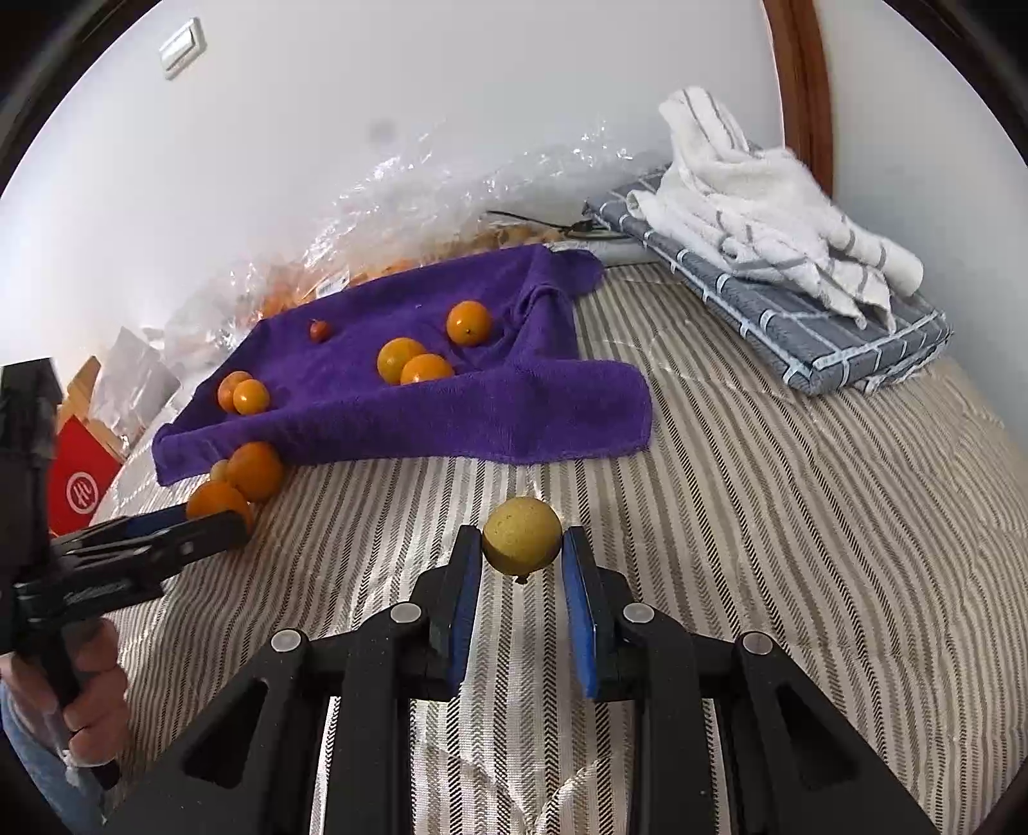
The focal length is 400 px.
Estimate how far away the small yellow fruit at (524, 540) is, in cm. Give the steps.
Physical size ~ 2.3 cm
Endpoints: (499, 504), (544, 569)
Size in pixels = sqrt((544 - 499)**2 + (569 - 504)**2) = 79 px
Depth = focal length * physical size / size in pixels = 400 * 2.3 / 79 = 11.6 cm
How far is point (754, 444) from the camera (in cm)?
16.2
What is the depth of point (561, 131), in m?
0.370
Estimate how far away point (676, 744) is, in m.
0.042
